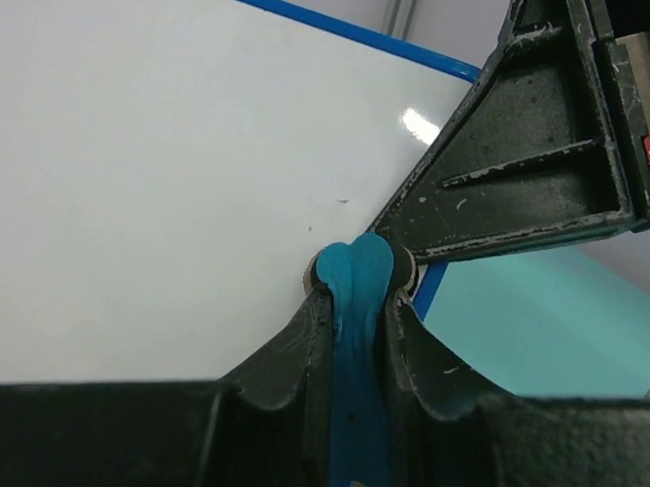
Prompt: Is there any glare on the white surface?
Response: Yes, a small bright reflection

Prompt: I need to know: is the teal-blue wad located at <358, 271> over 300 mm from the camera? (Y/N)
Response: N

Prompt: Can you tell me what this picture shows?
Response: A close-up of dark gripper parts around a teal-blue piece, in front of a white surface with a blue edge.

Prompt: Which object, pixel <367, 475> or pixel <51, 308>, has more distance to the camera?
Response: pixel <51, 308>

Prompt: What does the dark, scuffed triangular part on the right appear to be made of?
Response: Black plastic or painted metal

